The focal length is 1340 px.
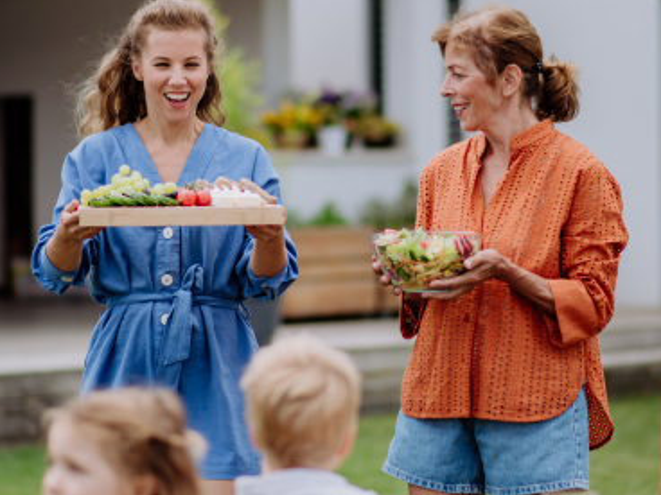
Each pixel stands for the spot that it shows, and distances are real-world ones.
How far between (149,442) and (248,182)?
2.59 feet

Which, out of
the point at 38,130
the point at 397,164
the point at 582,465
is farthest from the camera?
the point at 38,130

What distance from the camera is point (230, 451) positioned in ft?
8.13

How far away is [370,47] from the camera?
1137 cm

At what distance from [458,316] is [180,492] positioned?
863 millimetres

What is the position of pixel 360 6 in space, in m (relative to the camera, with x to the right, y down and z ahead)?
(0.26, -2.09, 11.55)

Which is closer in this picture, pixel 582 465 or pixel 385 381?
pixel 582 465

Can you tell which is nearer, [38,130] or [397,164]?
[397,164]

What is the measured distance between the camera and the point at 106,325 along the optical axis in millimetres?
2489

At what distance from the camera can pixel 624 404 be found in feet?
24.6

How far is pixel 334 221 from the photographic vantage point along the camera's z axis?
952 cm

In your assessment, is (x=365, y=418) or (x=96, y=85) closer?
(x=96, y=85)

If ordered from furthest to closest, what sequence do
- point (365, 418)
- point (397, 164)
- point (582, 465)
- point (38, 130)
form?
point (38, 130) → point (397, 164) → point (365, 418) → point (582, 465)

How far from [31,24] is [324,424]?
11.2 metres

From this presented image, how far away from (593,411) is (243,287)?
2.30ft

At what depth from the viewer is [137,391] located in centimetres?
177

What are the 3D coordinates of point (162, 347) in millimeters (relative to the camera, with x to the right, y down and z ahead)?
(-308, 183, 2451)

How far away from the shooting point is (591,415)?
2531mm

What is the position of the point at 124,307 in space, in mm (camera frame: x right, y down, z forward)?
(-384, 112, 2492)

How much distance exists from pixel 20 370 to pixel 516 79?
4513 mm

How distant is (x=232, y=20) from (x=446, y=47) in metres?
8.47

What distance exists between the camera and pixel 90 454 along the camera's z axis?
5.56 ft

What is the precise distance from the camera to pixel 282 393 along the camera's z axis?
5.70ft
